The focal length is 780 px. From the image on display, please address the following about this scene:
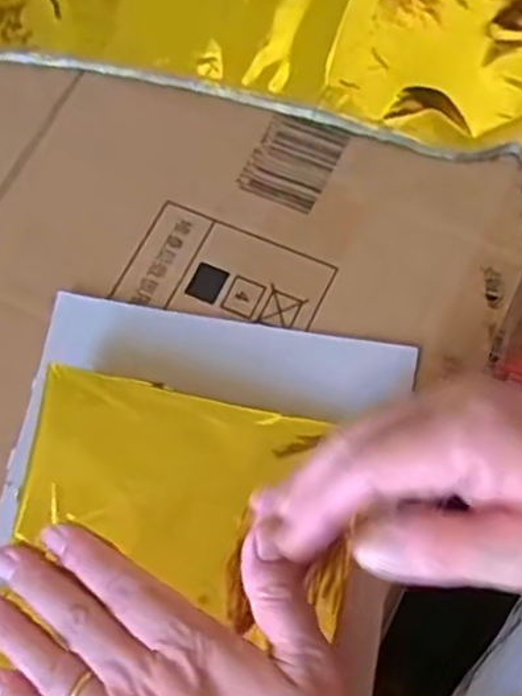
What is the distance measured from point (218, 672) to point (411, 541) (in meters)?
0.08

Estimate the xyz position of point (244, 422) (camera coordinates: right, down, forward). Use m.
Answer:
(-0.007, 0.033, 0.333)

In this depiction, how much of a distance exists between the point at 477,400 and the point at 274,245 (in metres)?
0.16

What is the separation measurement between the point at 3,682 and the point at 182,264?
7.90 inches

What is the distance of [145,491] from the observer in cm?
32.1

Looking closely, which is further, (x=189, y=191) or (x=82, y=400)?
(x=189, y=191)

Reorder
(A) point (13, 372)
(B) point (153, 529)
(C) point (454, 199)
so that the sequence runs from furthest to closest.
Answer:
(C) point (454, 199)
(A) point (13, 372)
(B) point (153, 529)

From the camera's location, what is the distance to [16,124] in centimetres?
42.4

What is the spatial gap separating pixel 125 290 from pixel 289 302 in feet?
0.25

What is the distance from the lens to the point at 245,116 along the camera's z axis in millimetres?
424

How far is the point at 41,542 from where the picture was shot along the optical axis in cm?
30.6

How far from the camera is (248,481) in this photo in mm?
322

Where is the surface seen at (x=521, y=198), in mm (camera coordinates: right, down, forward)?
(128, -70, 398)

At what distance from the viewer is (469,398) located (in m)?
0.25

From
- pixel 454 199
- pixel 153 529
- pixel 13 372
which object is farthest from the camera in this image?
pixel 454 199

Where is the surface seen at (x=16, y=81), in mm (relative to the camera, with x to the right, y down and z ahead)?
(-124, -131, 438)

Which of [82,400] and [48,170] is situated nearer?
[82,400]

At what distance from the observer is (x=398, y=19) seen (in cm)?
45.2

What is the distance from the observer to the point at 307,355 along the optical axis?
1.168 feet

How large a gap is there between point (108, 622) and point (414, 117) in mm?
286

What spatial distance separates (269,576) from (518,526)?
0.09 metres

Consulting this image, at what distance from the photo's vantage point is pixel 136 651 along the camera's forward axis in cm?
27.3
